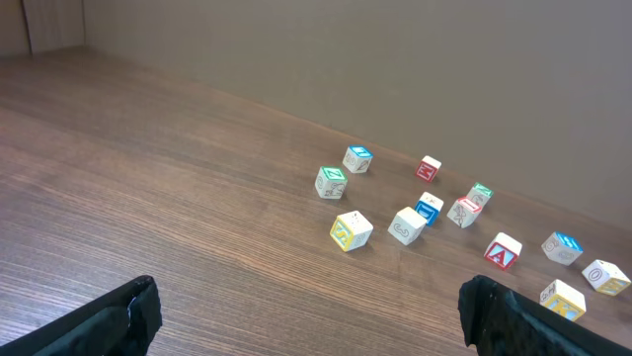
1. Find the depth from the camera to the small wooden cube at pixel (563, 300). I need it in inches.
13.4 inches
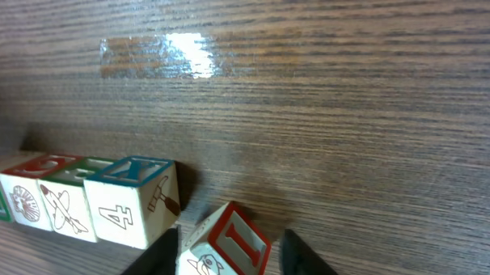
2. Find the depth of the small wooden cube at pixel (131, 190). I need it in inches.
4.0 inches
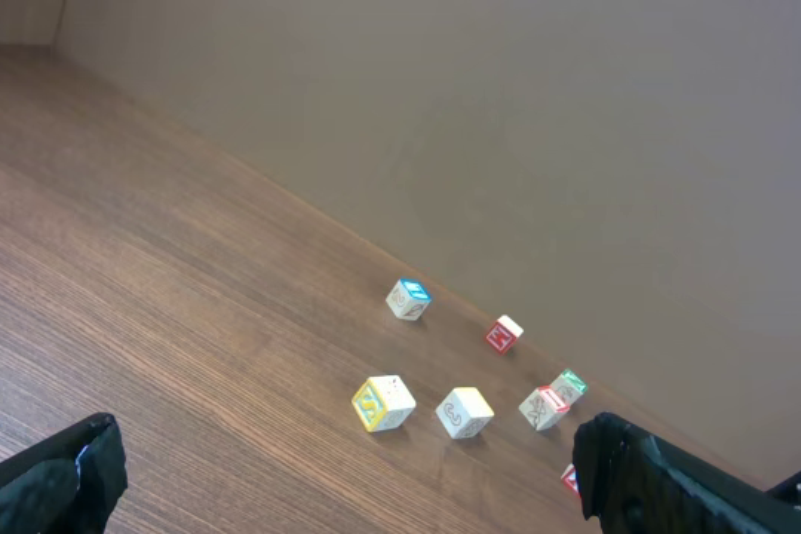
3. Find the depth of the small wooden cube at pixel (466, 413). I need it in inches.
15.0 inches
